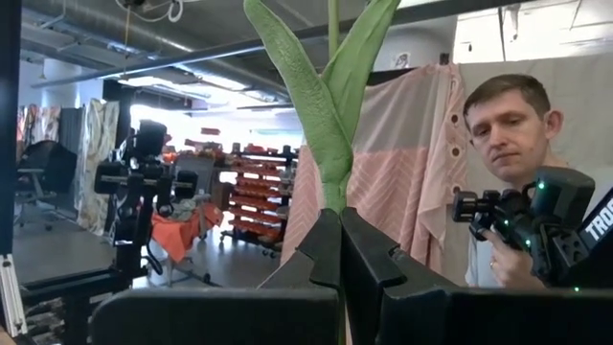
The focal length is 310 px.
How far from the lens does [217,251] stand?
3.55 m

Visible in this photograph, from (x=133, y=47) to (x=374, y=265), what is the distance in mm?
4848

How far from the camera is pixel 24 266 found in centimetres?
264.5

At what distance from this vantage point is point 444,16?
2456 millimetres

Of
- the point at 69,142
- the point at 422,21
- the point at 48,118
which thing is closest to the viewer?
the point at 422,21

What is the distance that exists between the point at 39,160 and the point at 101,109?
946mm

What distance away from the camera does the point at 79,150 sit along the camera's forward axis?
12.639 feet

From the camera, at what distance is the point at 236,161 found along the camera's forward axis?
147.05 inches

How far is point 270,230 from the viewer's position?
3.54 meters

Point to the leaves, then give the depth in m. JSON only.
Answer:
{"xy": [326, 96], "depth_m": 0.113}

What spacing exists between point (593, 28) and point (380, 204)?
4.03 m

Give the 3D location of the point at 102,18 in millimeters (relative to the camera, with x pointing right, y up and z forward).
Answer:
(-2488, 1893, 3702)

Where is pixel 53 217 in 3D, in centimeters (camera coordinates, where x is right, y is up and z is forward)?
(-320.7, -52.0, 384.3)

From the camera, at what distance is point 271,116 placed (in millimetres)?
5042

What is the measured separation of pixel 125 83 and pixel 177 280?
384.0 centimetres

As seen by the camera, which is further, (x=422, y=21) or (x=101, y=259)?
(x=101, y=259)

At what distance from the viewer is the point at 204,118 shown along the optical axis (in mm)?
5215

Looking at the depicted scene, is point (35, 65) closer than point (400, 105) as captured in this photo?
No
